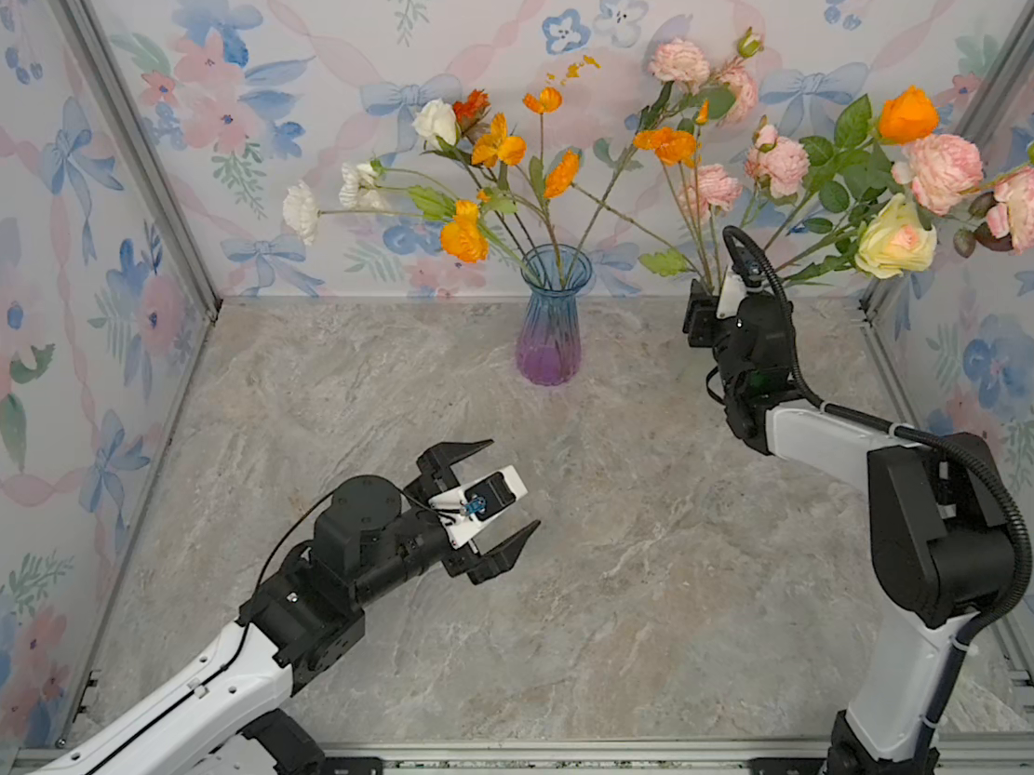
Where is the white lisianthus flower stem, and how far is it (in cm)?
(367, 185), 81.3 cm
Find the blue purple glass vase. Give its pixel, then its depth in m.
(548, 354), 1.083 m
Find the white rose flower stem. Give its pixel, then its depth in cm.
(436, 121), 83.8 cm
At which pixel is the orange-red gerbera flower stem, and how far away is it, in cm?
(469, 115), 88.3 cm
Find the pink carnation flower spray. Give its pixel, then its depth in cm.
(732, 97), 91.0 cm
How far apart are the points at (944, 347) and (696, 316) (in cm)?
49.2
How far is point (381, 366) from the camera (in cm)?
114.6
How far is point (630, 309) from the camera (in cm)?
122.7
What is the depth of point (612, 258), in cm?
118.8
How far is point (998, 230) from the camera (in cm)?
62.6
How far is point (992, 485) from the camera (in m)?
0.50
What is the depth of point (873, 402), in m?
1.10
